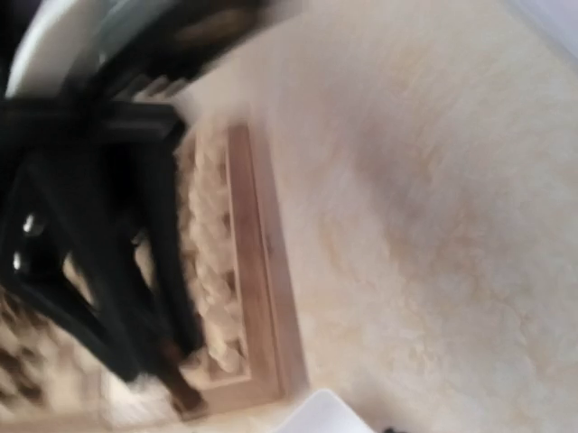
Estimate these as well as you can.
Operator: Which one is more distant from the lens: the spot at [536, 135] or the spot at [197, 379]?
[A] the spot at [197, 379]
[B] the spot at [536, 135]
Robot: [B] the spot at [536, 135]
Operator: Which one is more distant from the lens: the spot at [83, 140] or the spot at [403, 368]?
[A] the spot at [83, 140]
[B] the spot at [403, 368]
Robot: [B] the spot at [403, 368]
Operator: What's the depth to the spot at [387, 300]?
[A] 0.205 metres
[B] 0.366 metres
[C] 0.655 metres
Robot: [B] 0.366 metres
Operator: Depth to the spot at [17, 353], please.
[A] 1.231 metres
[B] 0.244 metres
[C] 0.717 metres
[D] 0.418 metres
Robot: [D] 0.418 metres
Operator: the depth at the spot at [536, 150]?
[A] 0.404 metres
[B] 0.260 metres
[C] 0.167 metres
Robot: [A] 0.404 metres
Operator: Let me check the distance from the spot at [83, 140] to the spot at [536, 150].
[A] 0.708 metres
[B] 0.399 metres
Robot: [B] 0.399 metres
